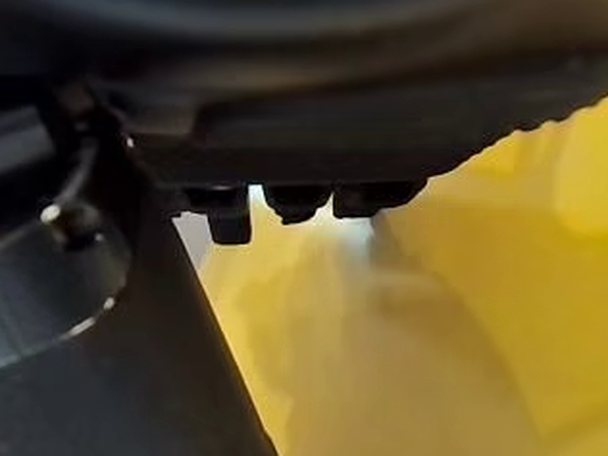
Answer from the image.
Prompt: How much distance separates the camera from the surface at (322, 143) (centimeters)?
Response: 7.1

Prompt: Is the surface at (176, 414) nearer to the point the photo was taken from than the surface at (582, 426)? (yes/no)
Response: yes

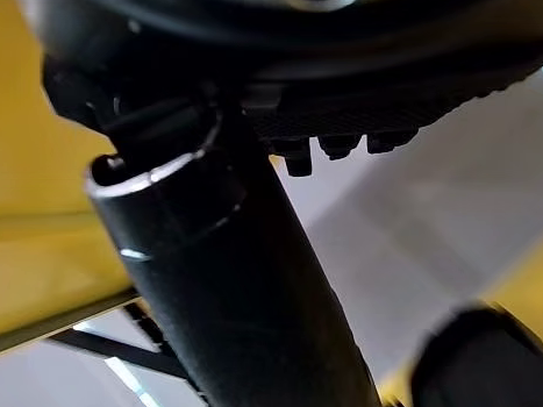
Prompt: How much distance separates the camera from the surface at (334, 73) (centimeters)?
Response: 6.3

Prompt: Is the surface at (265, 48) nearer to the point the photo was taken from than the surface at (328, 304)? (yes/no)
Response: yes

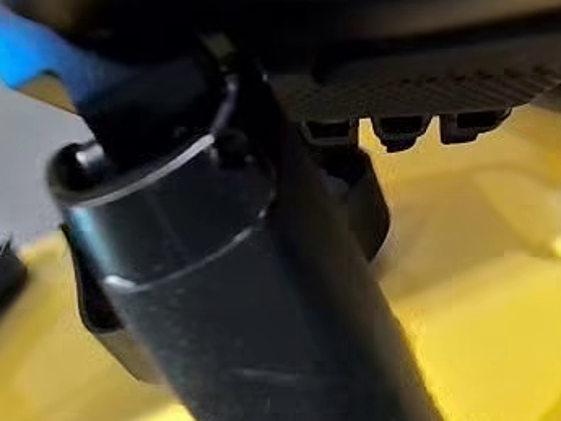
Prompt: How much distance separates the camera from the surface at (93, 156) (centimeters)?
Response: 6.7

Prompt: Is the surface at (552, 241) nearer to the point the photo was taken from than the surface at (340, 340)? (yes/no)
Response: no

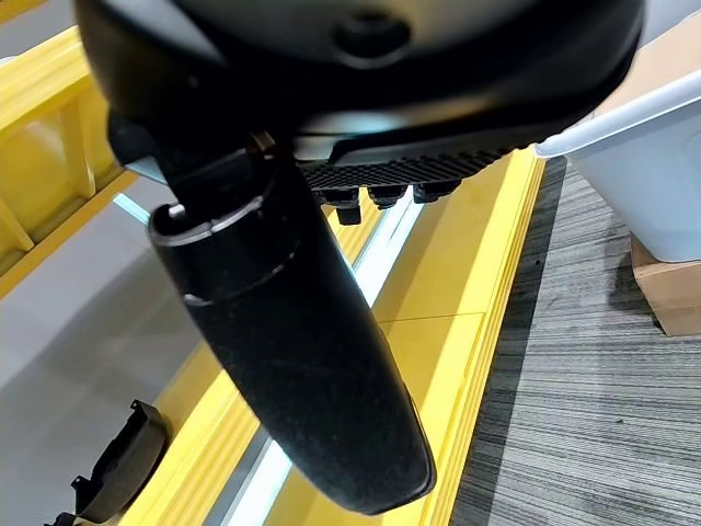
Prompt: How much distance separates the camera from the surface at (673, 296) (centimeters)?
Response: 52.2

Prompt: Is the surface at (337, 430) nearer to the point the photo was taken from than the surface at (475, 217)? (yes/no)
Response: yes

